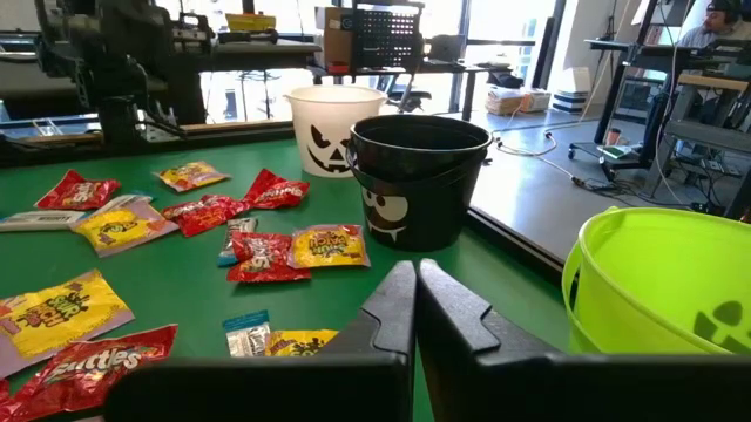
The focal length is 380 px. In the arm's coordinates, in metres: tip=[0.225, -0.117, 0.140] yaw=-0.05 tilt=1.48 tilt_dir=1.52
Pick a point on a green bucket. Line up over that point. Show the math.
Green bucket: pixel (674, 245)
Where the gripper would land: below the image
Offset right in the image ≈ 0.186 m
Offset up in the image ≈ 0.129 m
Image right, in the arm's axes = (cos(yaw), sin(yaw)) = (cos(-0.05), sin(-0.05)) = (0.999, -0.050)
Image up, in the arm's axes = (-sin(yaw), cos(yaw)) = (0.050, 0.999)
Move = offset right * image right + offset up * image up = 0.186 * (0.999, -0.050) + 0.129 * (0.050, 0.999) = (0.192, 0.120) m
Target = tip + move = (0.225, -0.117) + (0.192, 0.120) = (0.417, 0.003) m
Distance to move = sqrt(0.192^2 + 0.120^2) = 0.226 m
Lined up to begin with (within 0.02 m)? 0.226 >= 0.02, so no
